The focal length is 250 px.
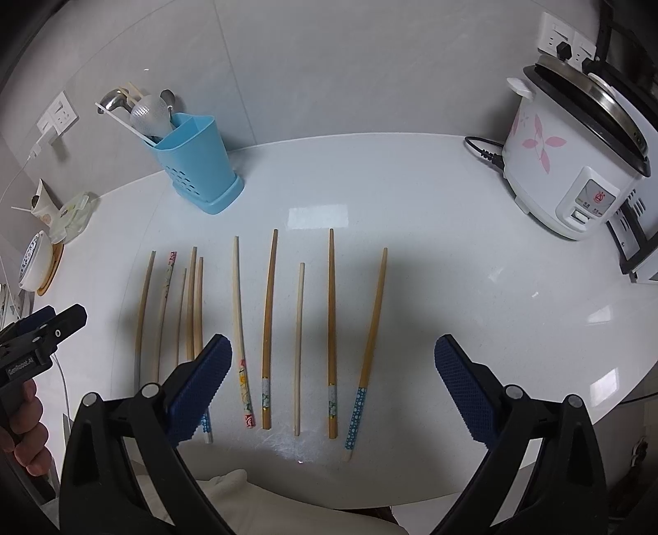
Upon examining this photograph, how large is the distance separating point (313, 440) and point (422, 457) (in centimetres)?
11.0

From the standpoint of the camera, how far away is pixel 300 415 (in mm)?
220

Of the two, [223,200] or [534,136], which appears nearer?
[534,136]

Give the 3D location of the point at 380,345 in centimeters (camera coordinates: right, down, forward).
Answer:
(4.6, 7.9, 25.0)

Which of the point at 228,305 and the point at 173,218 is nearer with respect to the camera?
the point at 228,305

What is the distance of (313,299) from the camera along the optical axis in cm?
28.0

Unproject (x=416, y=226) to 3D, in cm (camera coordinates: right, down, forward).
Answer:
(10.6, -5.4, 31.7)

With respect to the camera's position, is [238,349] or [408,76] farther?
[408,76]

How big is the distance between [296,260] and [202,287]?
13.1 cm

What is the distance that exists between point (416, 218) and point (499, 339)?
18.8 centimetres

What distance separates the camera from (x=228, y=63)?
0.274 m

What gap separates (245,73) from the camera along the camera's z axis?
298 millimetres

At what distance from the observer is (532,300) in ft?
0.830

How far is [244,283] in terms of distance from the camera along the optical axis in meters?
0.295

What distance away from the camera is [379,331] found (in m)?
0.257

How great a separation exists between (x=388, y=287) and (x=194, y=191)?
1.007 ft

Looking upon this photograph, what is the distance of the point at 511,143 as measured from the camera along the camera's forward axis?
290 millimetres

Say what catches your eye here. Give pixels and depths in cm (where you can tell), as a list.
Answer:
- tabletop [411,197]: 34.2 cm
- rice cooker [576,164]
